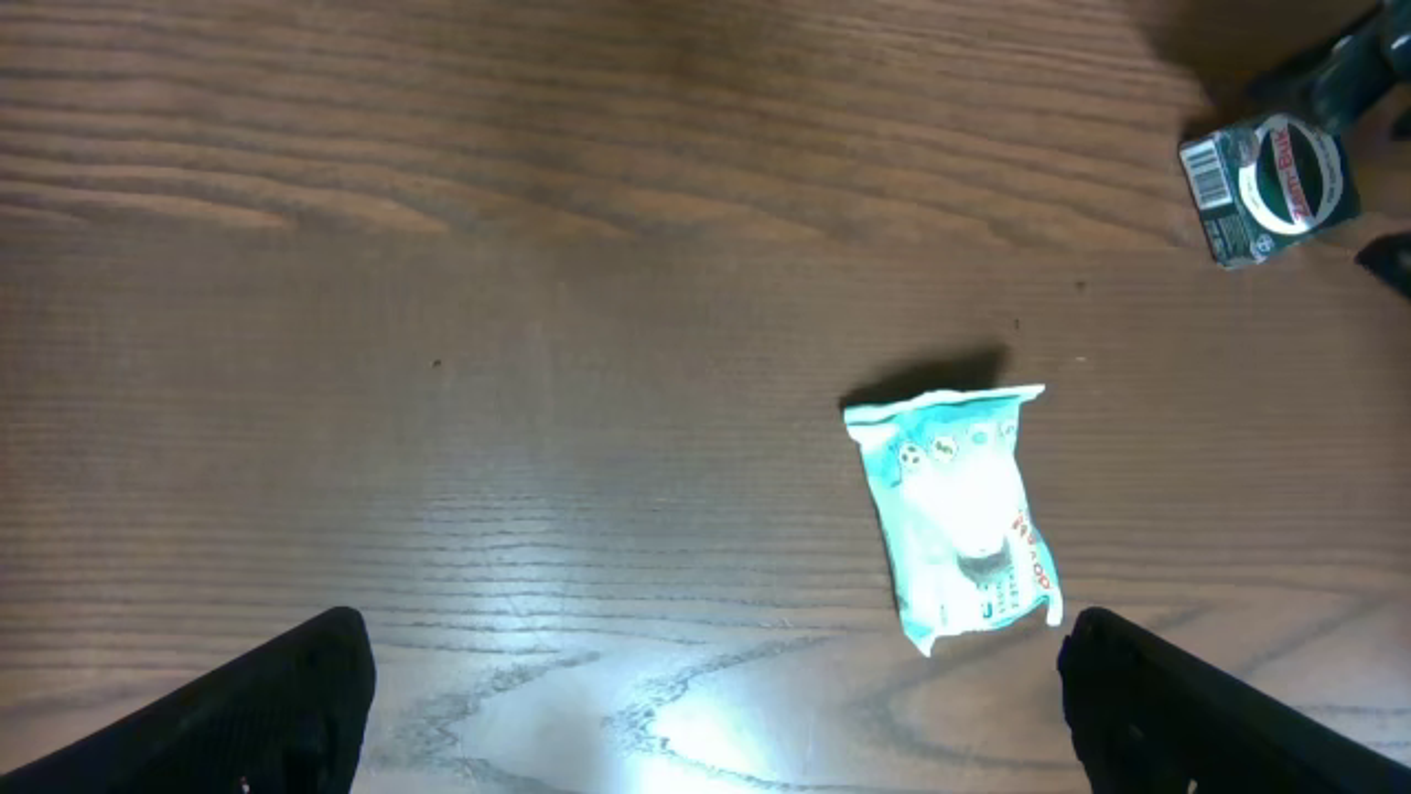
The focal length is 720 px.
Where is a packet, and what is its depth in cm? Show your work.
Position in the image: (966, 550)
Endpoints: (941, 392), (986, 630)
Span in the image = sqrt((986 - 941)**2 + (630 - 392)**2) = 242 px
Actual span ~ 10.9 cm
Distance from the camera = focal length * actual span / span in the image = 720 * 10.9 / 242 = 32.4 cm
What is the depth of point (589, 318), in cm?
30.8
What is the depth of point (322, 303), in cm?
29.1
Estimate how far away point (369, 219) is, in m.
0.292
